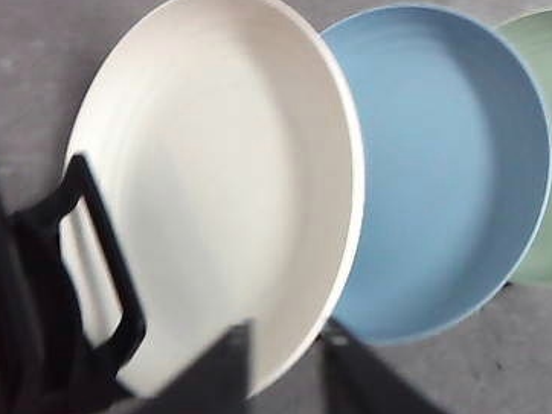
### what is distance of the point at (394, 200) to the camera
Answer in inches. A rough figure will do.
16 inches

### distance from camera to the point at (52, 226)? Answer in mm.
383 millimeters

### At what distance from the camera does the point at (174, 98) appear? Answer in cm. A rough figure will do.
38 centimeters

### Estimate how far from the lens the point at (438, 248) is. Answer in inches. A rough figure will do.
15 inches

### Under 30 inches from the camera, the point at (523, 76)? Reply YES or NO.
YES

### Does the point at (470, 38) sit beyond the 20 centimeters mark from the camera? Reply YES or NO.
YES

